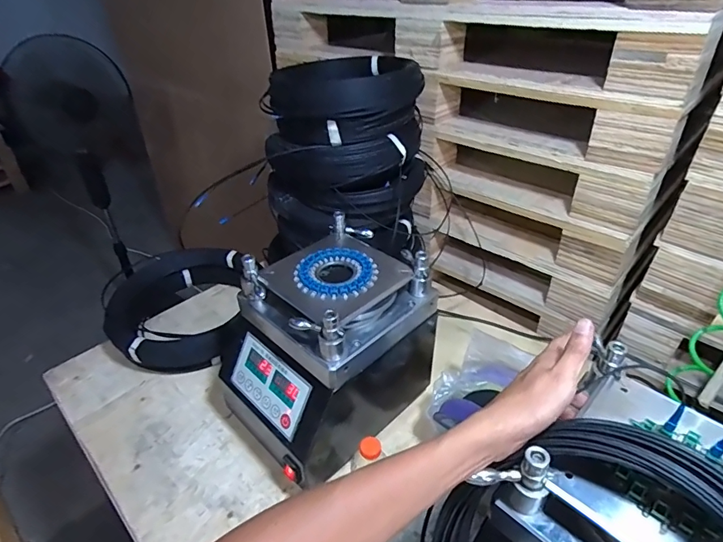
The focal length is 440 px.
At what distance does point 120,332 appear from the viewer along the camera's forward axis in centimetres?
85.1

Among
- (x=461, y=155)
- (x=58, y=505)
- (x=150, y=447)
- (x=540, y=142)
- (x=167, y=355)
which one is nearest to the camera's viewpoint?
(x=150, y=447)

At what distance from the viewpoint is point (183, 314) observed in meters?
1.006

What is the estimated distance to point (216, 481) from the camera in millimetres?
675

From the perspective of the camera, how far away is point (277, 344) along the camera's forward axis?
62.7cm

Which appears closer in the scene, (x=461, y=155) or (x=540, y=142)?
(x=540, y=142)

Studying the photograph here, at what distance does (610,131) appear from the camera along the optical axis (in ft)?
2.496

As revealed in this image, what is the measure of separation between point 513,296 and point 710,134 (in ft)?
1.738

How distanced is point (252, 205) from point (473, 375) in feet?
3.451

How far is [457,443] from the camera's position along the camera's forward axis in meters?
0.366

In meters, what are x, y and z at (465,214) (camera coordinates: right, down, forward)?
(0.260, -0.141, 1.103)

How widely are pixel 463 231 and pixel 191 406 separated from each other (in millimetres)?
715

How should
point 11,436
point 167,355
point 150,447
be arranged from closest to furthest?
point 150,447 → point 167,355 → point 11,436

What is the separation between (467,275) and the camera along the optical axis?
116.0 centimetres

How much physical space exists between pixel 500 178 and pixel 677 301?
440 millimetres

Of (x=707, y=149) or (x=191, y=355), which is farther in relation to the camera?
(x=191, y=355)

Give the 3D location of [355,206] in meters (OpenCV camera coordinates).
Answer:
(-0.013, -0.131, 0.889)

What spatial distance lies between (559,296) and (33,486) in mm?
1686

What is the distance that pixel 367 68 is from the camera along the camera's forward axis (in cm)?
103.2

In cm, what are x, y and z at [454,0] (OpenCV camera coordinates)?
(18.1, -52.5, 85.8)

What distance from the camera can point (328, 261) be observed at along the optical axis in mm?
668

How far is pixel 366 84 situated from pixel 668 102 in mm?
491

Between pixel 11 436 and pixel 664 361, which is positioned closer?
pixel 664 361
